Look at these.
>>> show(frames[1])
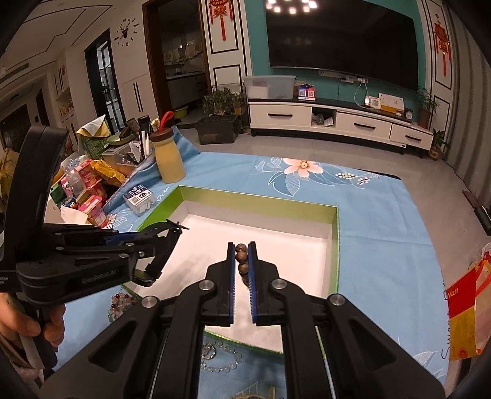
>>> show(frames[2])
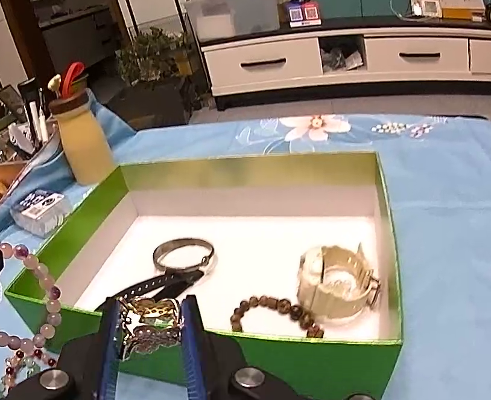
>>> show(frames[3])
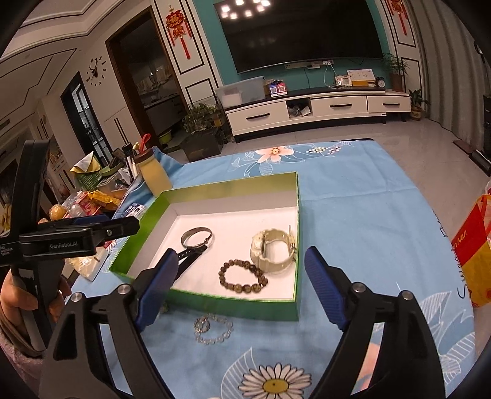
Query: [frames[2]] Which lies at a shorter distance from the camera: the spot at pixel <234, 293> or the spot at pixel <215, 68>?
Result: The spot at pixel <234, 293>.
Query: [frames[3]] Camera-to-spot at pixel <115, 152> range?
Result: About 1.8 ft.
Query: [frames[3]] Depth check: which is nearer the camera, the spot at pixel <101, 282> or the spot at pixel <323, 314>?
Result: The spot at pixel <323, 314>.
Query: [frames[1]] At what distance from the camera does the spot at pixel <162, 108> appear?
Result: About 7.6 ft.
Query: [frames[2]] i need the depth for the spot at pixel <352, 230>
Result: About 1.2 ft.
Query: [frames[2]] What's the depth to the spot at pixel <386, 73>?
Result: About 5.8 ft.
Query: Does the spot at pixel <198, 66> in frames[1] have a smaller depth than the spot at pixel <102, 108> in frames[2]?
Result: No.
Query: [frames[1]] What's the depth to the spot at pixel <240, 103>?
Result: About 5.9 ft.
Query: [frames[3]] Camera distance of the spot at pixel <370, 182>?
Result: About 1.0 ft.
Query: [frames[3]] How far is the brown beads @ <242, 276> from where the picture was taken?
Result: About 0.8 ft.
